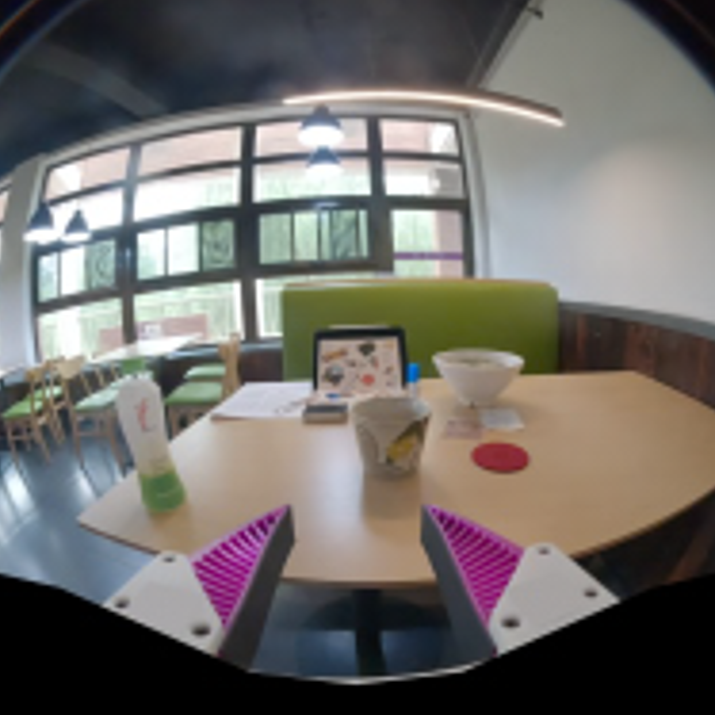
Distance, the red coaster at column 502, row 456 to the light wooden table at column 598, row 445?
7.0 inches
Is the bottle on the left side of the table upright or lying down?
Upright.
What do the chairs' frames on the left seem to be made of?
They seem to be made of light-coloured wood.
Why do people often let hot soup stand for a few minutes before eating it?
Letting it cool a little keeps it from burning the mouth.
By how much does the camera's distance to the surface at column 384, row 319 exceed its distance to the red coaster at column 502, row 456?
37.5 inches
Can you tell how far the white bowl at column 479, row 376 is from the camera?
23.8 inches
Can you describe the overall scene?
It looks like a café or dining area with large windows, hanging lamps and a green padded bench. Various items are spread over the nearest table, and more tables and chairs stand off to the left. Two gripper fingers reach in from the bottom of the view.
